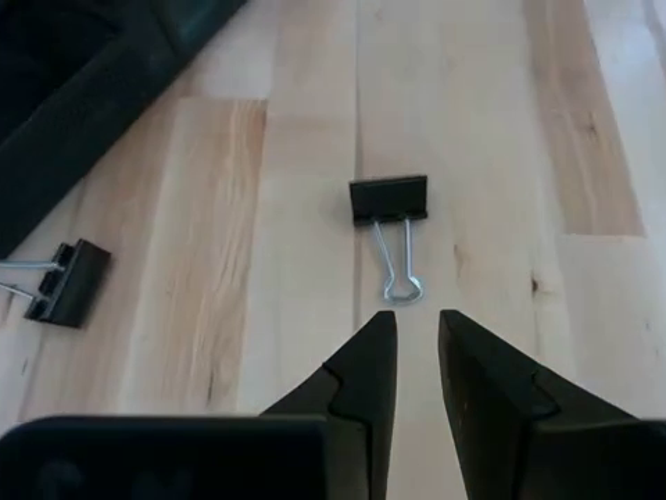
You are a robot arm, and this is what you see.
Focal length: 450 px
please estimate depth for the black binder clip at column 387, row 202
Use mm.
Estimated at 197 millimeters.

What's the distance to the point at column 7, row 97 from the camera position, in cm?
About 22.5 centimeters from the camera.

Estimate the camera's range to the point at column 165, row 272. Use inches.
Somewhere near 7.7 inches.

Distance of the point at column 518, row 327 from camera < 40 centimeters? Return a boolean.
true

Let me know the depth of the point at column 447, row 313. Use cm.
Its depth is about 10.3 centimeters.

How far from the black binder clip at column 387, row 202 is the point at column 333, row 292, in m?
It comes to 0.046 meters.

